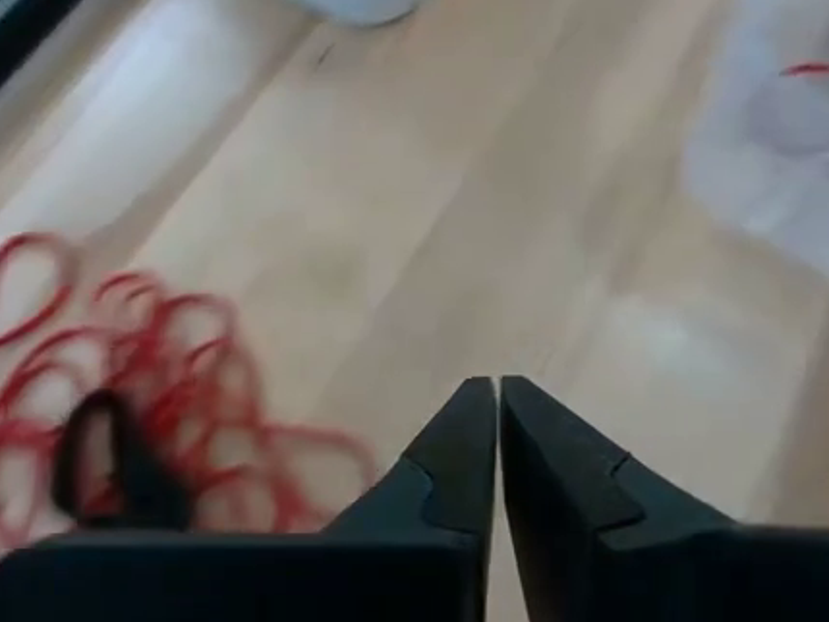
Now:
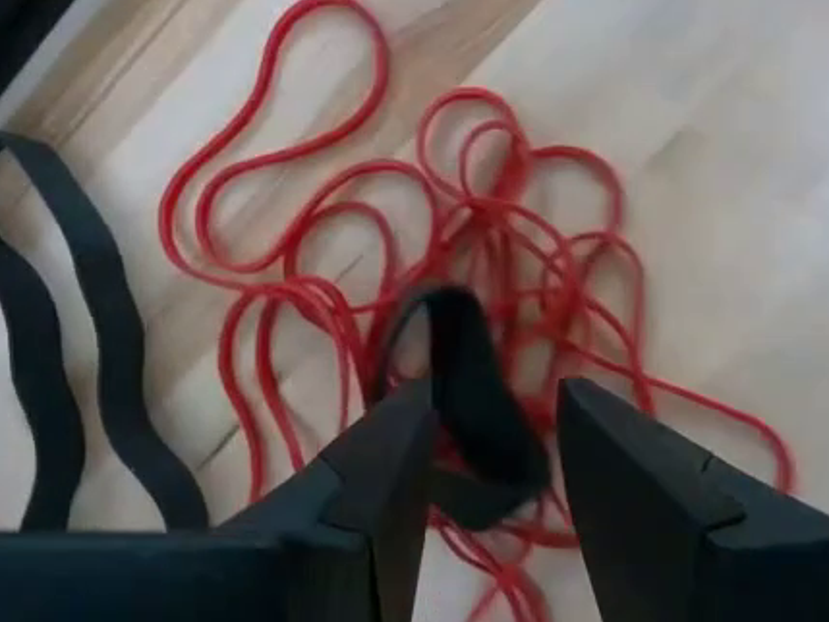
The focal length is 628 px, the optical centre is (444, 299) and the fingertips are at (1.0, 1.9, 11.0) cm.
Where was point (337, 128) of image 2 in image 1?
[36, 315]
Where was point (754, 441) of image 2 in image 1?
[343, 451]
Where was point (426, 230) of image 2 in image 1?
[104, 366]
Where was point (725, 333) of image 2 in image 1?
[310, 385]
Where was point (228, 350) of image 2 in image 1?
out of view
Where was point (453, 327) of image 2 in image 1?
[125, 421]
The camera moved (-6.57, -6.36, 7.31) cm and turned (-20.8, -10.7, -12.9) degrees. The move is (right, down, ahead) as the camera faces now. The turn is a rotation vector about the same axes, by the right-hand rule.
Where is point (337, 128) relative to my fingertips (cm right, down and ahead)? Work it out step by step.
In image 1: (36, 315)
Lens distortion: small
Corrected for the turn = (36, 315) rotated by (20.8, 10.7, 12.9) degrees = (193, 10)
Disparity in x = 193 - 337 = -144 px
Pixels from centre = 193 - 444 = -251 px
Depth = (focal length × move right - pixels from centre × move ahead) / disparity = (628 × (-6.57) - (-251) × 7.31) / (-144) = (-4125.96 - (-1834.81)) / (-144) = -2291.15 / (-144) = 15.9 cm
Right of the camera = (x - centre x) × depth / focal length = (337 - 444) × 15.9 / 628 = -2.7 cm
Down from the camera = (y - centre y) × depth / focal length = (128 - 299) × 15.9 / 628 = -4.3 cm
Offset = (right, down, depth) - fingertips = (-2.7, -4.3, 15.9) - (1.0, 1.9, 11.0) = (-3.7, -6.2, 4.9) cm
Would the fingertips close on that exact spot? no
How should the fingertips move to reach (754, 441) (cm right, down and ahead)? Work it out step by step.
In image 1: (343, 451)
Lens distortion: small
Corrected for the turn = (343, 451) rotated by (20.8, 10.7, 12.9) degrees = (457, 208)
Disparity in x = 457 - 754 = -297 px
Pixels from centre = 457 - 444 = 13 px
Depth = (focal length × move right - pixels from centre × move ahead) / disparity = (628 × (-6.57) - 13 × 7.31) / (-297) = (-4125.96 - 95.03) / (-297) = -4220.99 / (-297) = 14.2 cm
Right of the camera = (x - centre x) × depth / focal length = (754 - 444) × 14.2 / 628 = 7.0 cm
Down from the camera = (y - centre y) × depth / focal length = (441 - 299) × 14.2 / 628 = 3.2 cm
Offset = (right, down, depth) - fingertips = (7.0, 3.2, 14.2) - (1.0, 1.9, 11.0) = (6.0, 1.3, 3.2) cm
Would the fingertips close on that exact spot? no
